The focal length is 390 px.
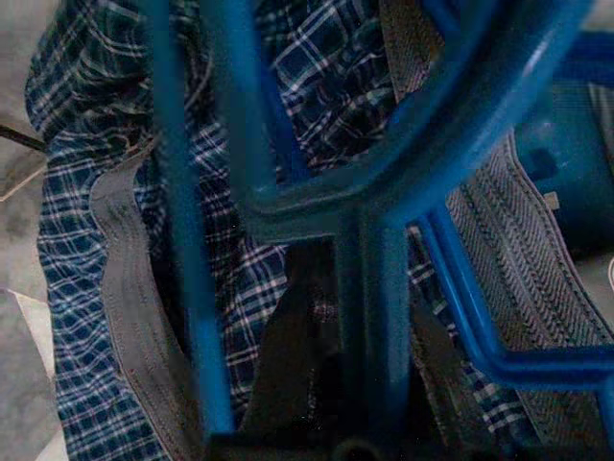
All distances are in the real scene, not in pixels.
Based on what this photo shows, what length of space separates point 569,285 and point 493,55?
105 mm

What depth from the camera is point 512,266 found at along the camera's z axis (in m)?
0.135

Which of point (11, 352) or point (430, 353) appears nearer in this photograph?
point (430, 353)

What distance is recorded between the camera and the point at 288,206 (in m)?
0.065

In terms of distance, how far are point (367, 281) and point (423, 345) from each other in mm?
21

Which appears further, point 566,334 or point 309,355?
point 566,334

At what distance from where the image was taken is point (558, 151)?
45.2 centimetres

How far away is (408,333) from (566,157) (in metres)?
0.501

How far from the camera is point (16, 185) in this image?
26.19 inches

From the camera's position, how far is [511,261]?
13.5 centimetres

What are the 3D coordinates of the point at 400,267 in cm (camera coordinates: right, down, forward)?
(1.4, 0.6, 5.8)

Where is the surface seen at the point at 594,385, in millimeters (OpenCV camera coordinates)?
(76, 42, 103)

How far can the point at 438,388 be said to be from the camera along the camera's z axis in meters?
0.061

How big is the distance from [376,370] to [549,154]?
48.9 centimetres

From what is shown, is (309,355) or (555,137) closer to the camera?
(309,355)

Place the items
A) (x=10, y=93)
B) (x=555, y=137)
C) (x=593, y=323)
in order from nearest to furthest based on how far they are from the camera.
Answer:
1. (x=593, y=323)
2. (x=555, y=137)
3. (x=10, y=93)

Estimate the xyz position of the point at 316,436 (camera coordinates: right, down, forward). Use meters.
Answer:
(0.001, 0.030, 0.056)

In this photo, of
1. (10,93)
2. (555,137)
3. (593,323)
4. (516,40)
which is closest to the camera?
(516,40)

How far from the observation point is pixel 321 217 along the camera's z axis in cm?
6.1

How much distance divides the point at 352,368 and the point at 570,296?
0.335 feet

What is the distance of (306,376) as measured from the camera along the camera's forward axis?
0.061 metres

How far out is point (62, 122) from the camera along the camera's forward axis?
210 mm

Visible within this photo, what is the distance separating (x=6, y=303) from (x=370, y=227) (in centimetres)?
75.5
